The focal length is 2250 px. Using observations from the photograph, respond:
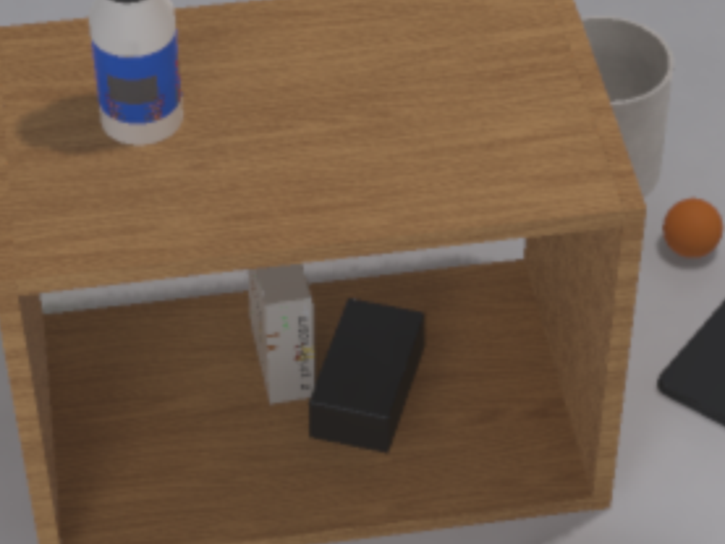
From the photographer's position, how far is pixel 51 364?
142.4cm

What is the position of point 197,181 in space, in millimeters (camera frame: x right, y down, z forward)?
(-87, -48, 1192)

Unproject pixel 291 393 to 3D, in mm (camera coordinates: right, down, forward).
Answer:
(-44, 76, 1397)

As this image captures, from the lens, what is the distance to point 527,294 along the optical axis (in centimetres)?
146.5

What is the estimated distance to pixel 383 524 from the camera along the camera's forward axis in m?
1.335

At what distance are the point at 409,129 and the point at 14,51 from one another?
0.232m

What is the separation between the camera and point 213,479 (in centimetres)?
135.8

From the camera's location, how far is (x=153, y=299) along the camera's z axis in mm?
1480

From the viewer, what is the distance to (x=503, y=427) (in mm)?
1386

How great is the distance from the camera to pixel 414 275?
147.7cm

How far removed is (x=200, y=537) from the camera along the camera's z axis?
1328 millimetres
